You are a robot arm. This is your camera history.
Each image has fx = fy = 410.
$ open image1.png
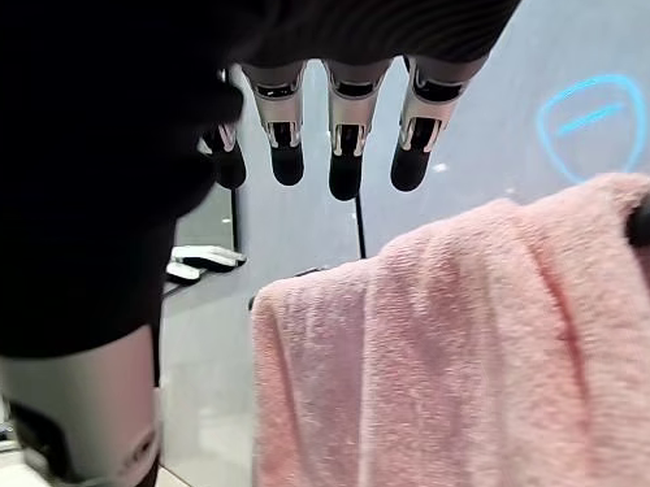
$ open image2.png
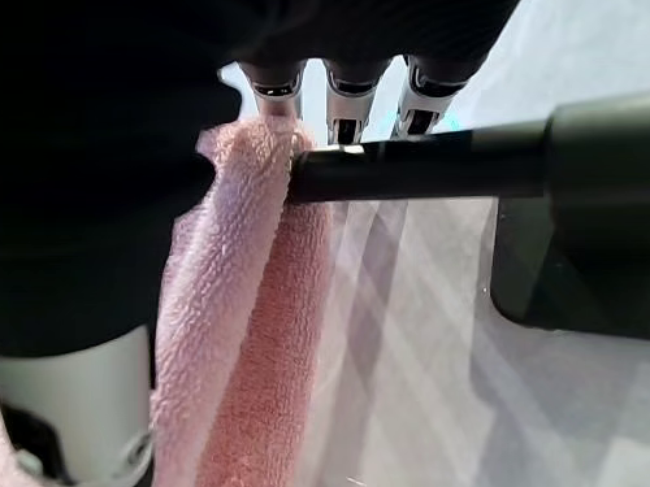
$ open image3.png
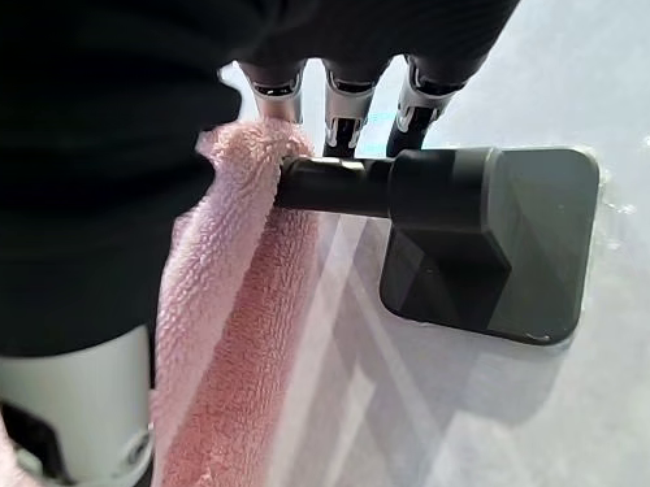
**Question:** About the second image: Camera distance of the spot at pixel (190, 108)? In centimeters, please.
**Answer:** 5.5 cm

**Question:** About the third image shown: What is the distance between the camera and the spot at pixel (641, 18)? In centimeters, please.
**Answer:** 23.4 cm

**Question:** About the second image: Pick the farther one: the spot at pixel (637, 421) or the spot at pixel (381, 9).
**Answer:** the spot at pixel (637, 421)

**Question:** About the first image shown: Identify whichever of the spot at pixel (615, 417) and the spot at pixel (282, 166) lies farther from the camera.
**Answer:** the spot at pixel (282, 166)

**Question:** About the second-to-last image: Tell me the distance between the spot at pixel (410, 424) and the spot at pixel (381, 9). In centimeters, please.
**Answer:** 14.7 cm

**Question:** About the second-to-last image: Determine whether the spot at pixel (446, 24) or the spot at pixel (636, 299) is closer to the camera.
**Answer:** the spot at pixel (446, 24)

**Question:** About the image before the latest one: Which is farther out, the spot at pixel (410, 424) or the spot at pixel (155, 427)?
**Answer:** the spot at pixel (410, 424)

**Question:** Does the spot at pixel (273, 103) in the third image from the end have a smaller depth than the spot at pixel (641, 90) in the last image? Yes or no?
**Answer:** yes

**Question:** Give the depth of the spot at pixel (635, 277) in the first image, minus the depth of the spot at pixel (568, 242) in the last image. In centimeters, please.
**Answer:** -6.9 cm

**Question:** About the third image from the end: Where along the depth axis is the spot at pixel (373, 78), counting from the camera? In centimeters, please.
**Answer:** 14.1 cm

